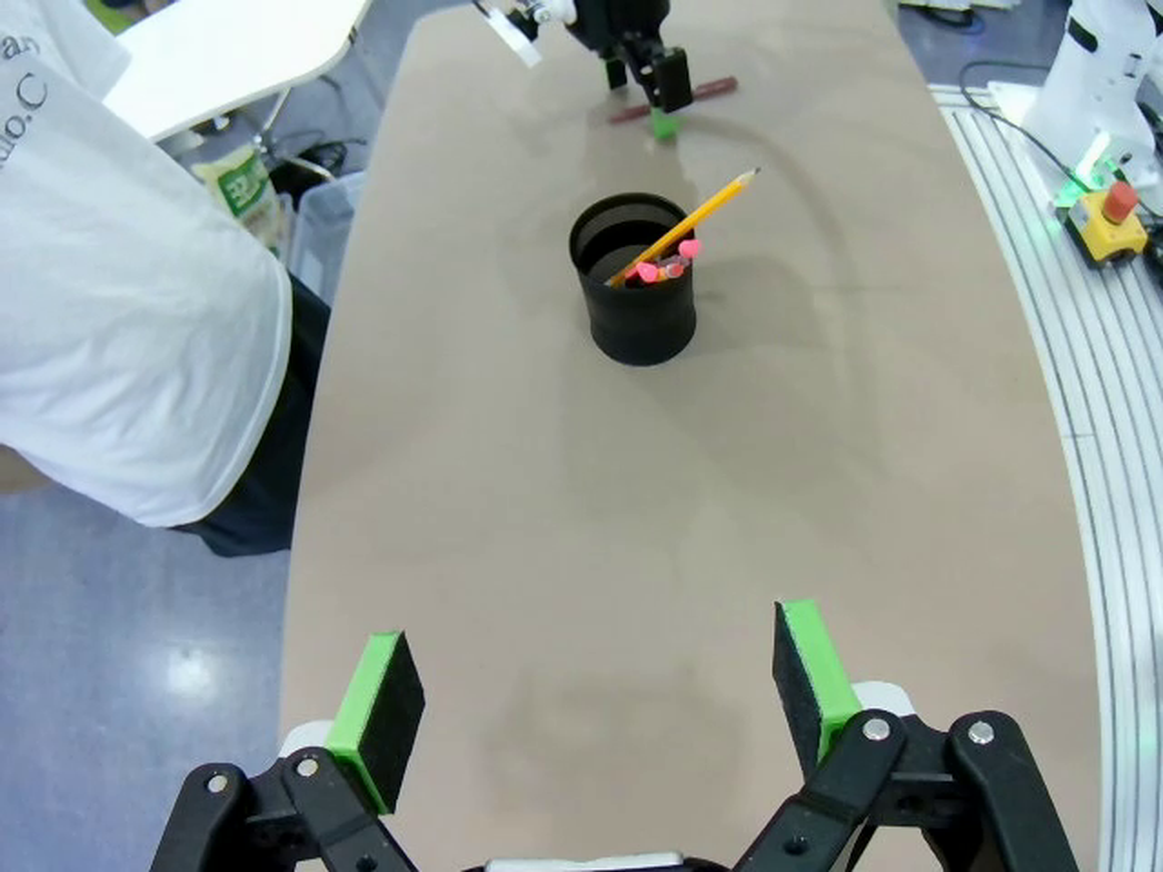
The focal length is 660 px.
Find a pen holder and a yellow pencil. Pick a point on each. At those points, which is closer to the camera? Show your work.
Pen holder: at (640, 326), depth ≈ 44.4 cm
Yellow pencil: at (664, 246), depth ≈ 38.0 cm
Comparison: 38.0 < 44.4
Answer: yellow pencil
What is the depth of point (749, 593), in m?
0.42
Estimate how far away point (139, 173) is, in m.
0.48
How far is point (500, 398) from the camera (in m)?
0.50
